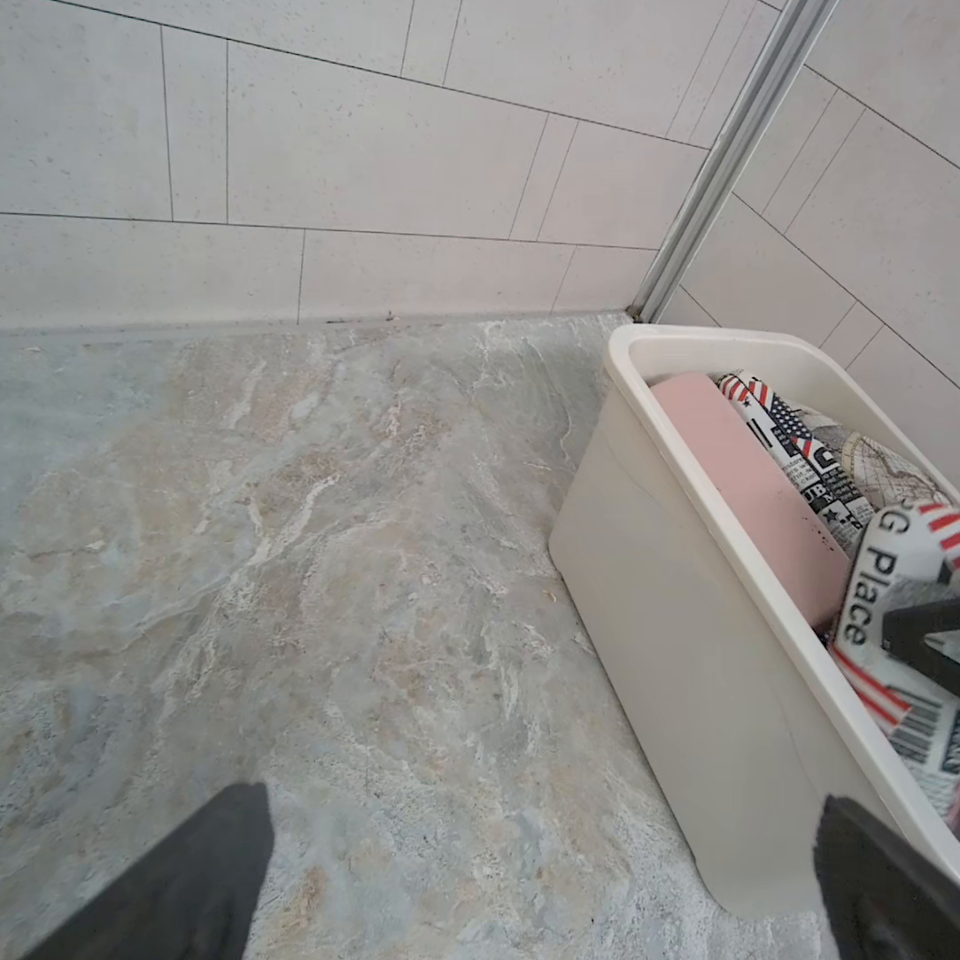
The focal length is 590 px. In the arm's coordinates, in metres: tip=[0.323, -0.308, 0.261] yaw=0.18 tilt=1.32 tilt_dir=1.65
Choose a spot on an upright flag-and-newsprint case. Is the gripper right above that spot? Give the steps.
Upright flag-and-newsprint case: at (895, 587)
Going straight down, the gripper lands: below the image
Gap right in the image ≈ 0.180 m
Gap up in the image ≈ 0.121 m
Image right, in the arm's axes = (cos(yaw), sin(yaw)) = (cos(0.18), sin(0.18)) = (0.984, 0.179)
Image up, in the arm's axes = (-sin(yaw), cos(yaw)) = (-0.179, 0.984)
Move = gap right · image right + gap up · image up = 0.180 · (0.984, 0.179) + 0.121 · (-0.179, 0.984) = (0.155, 0.151) m
New position = tip + move = (0.323, -0.308) + (0.155, 0.151) = (0.478, -0.157) m
Length of the move = √(0.155² + 0.151²) = 0.216 m
Lined up (within 0.02 m)? 0.216 ≥ 0.02, so no
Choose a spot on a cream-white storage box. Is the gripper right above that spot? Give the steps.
Cream-white storage box: at (652, 609)
Going straight down, the gripper lands: below the image
Gap right in the image ≈ 0.129 m
Gap up in the image ≈ 0.173 m
Image right, in the arm's axes = (cos(yaw), sin(yaw)) = (cos(0.18), sin(0.18)) = (0.984, 0.179)
Image up, in the arm's axes = (-sin(yaw), cos(yaw)) = (-0.179, 0.984)
Move = gap right · image right + gap up · image up = 0.129 · (0.984, 0.179) + 0.173 · (-0.179, 0.984) = (0.096, 0.193) m
New position = tip + move = (0.323, -0.308) + (0.096, 0.193) = (0.419, -0.115) m
Length of the move = √(0.096² + 0.193²) = 0.216 m
Lined up (within 0.02 m)? 0.216 ≥ 0.02, so no
